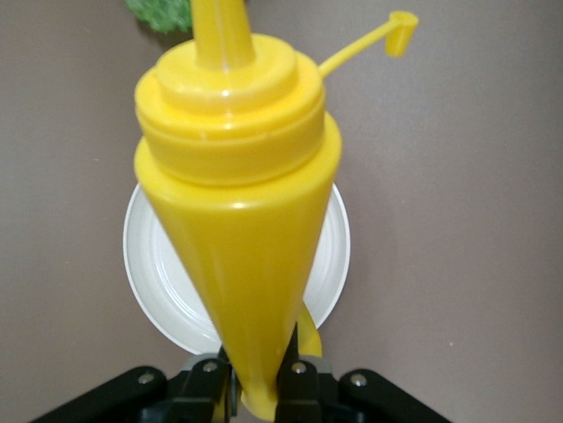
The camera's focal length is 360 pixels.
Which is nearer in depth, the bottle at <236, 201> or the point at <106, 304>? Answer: the bottle at <236, 201>
